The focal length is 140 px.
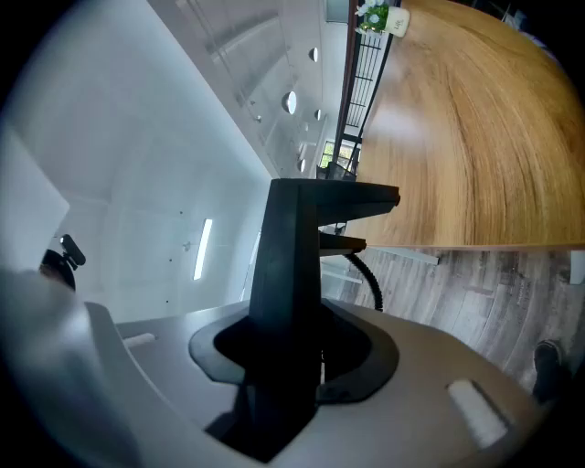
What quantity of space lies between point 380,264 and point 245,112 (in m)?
3.91

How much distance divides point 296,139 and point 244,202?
144.24 inches

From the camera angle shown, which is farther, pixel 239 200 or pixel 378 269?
pixel 239 200

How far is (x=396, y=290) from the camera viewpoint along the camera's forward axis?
1.19 m

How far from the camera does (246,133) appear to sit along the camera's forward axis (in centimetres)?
154.5

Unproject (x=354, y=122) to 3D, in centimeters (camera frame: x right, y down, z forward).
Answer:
(276.4, -527.1, 513.6)

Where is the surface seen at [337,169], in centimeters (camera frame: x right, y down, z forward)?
(52.2, -79.5, 156.8)

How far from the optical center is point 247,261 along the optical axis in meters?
3.54

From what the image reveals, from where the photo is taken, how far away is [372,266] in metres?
1.92

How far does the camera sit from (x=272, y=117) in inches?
141.59

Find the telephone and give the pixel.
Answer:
(294, 266)

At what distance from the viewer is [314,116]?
470.3 centimetres

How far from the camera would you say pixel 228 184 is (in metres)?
2.94

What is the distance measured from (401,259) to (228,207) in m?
3.45

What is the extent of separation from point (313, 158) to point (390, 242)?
5682mm

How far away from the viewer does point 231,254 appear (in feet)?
11.64

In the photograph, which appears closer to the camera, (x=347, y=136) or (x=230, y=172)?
(x=347, y=136)

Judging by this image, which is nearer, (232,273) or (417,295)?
(417,295)

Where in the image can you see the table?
[475,138]
